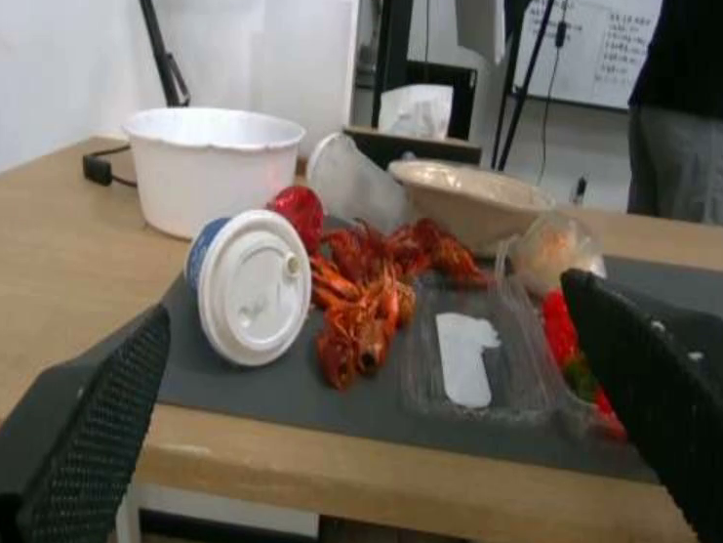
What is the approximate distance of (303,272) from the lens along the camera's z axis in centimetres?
35.3

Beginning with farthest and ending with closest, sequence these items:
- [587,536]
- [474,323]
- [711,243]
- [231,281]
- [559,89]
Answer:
[559,89] > [711,243] > [474,323] > [231,281] > [587,536]

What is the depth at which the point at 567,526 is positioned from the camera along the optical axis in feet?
0.918

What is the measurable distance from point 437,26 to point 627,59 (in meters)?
0.994

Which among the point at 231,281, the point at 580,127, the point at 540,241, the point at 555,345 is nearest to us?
the point at 231,281

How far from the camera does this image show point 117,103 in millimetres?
853

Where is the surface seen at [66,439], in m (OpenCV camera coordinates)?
(-0.047, 0.020, 0.073)

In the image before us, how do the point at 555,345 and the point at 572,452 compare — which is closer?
the point at 572,452

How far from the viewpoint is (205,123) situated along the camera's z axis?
65.7 cm

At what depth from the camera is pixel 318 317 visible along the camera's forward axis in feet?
1.382

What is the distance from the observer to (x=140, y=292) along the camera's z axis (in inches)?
16.42

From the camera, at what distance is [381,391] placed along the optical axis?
1.144 feet

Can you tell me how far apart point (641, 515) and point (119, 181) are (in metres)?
0.637

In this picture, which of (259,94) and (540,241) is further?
(259,94)

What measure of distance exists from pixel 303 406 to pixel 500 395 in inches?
5.66

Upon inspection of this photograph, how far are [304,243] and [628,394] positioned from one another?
40.3cm

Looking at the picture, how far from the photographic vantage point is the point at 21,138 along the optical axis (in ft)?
2.851

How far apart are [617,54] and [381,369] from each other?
274.2cm

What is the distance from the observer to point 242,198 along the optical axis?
517 millimetres

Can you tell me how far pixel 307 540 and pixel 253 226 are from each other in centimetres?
94.1

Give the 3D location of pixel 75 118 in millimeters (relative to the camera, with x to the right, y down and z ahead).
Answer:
(-539, -216, 860)

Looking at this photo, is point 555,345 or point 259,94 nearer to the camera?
point 555,345

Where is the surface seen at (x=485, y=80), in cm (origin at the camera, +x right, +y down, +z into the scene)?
(71.1, -81.7, 278.2)
